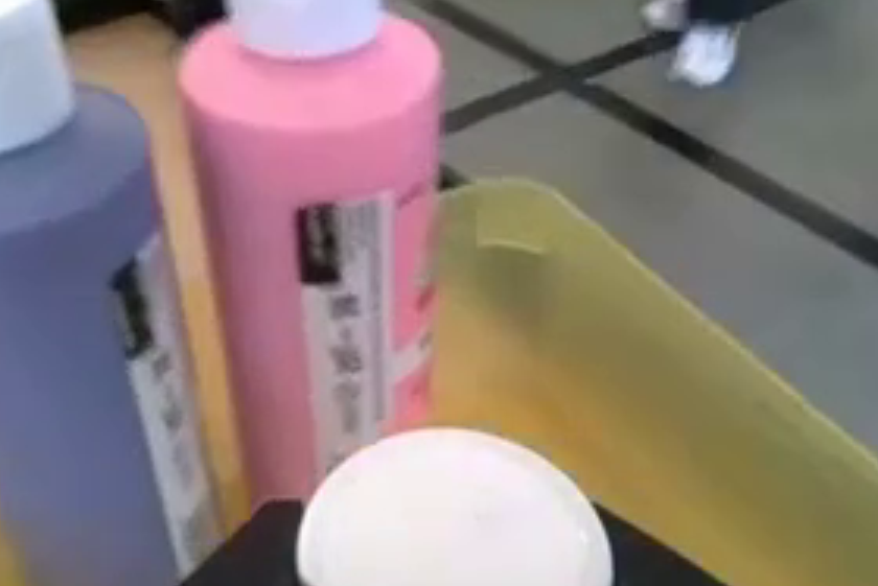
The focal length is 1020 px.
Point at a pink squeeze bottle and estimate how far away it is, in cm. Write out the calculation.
Position in the image: (327, 192)
Endpoints: (205, 203), (437, 163)
Size in the image = sqrt((437 - 205)^2 + (203 - 163)^2) = 235 px
Physical size ≈ 4.5 cm
Depth = focal length * physical size / size in the image = 1020 * 4.5 / 235 = 19.5 cm
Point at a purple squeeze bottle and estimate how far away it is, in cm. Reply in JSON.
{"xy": [45, 318], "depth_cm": 17.0}
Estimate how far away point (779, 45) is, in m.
2.19
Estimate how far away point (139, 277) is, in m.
0.18
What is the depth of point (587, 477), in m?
0.29
